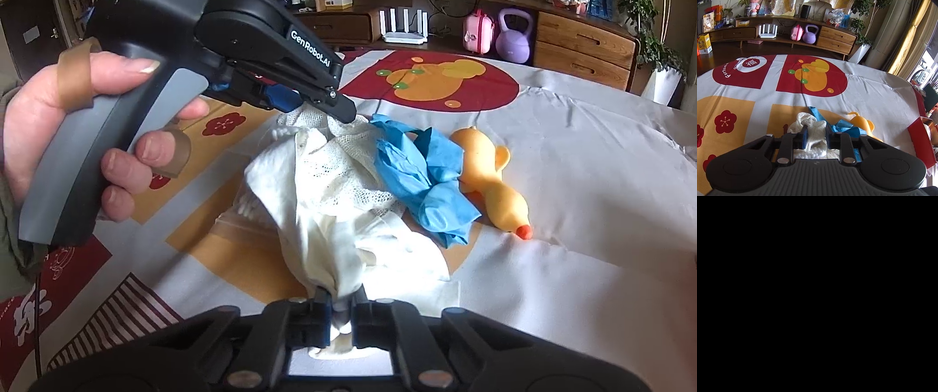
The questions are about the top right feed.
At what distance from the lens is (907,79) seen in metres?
1.346

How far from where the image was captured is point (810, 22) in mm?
1160

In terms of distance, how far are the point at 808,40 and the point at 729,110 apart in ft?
4.441

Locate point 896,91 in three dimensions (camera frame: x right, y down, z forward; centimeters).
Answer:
(37.3, -4.0, 42.7)

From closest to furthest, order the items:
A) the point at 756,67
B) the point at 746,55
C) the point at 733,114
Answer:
1. the point at 733,114
2. the point at 756,67
3. the point at 746,55

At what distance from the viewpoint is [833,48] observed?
139.6 cm

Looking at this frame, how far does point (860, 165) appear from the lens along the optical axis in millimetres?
53

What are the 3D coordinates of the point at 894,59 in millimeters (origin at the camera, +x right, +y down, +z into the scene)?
(1104, -576, 1244)

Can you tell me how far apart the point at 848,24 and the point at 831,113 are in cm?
168.0

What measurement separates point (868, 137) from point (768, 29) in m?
1.661

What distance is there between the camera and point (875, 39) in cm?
141.5

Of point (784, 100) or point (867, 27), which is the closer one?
point (784, 100)

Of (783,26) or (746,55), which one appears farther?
(783,26)

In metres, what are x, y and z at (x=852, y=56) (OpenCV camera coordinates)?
(0.540, -0.643, 1.542)

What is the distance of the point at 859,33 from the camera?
1290mm

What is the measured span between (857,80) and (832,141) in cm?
33.1

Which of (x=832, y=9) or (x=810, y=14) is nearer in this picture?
(x=832, y=9)

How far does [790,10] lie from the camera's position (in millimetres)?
1110

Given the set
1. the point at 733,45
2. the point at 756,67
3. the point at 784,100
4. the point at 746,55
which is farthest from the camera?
the point at 733,45

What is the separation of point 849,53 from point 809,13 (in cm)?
83.6

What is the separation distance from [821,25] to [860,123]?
4.562ft

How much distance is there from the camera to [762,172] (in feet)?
0.148

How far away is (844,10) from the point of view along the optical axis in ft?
3.659
